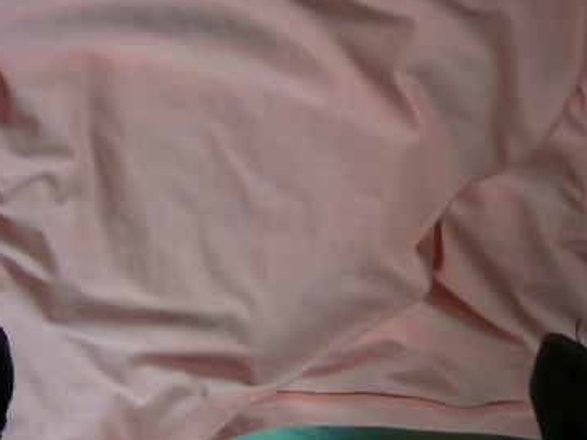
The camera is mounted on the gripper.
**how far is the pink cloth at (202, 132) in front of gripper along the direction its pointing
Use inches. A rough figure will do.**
approximately 9 inches

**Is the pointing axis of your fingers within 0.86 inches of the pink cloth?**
nope

